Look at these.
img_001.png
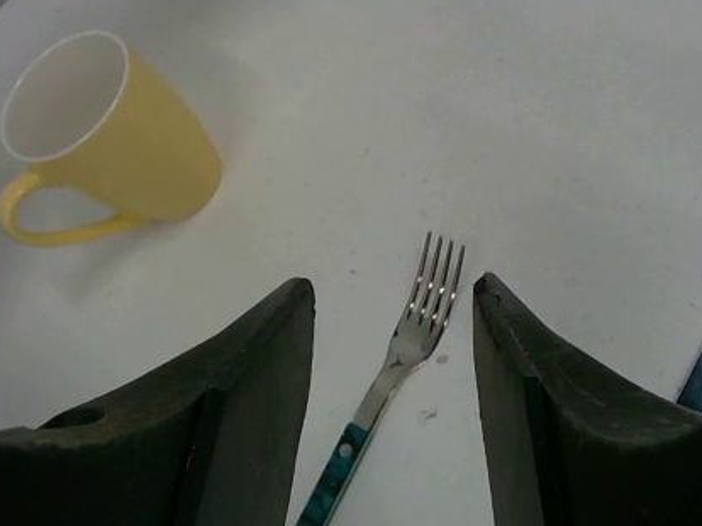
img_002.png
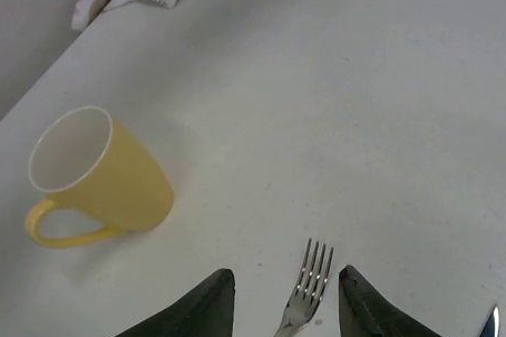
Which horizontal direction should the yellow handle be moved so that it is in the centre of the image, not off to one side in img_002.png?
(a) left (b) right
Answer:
b
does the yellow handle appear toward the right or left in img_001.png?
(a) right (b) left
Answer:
b
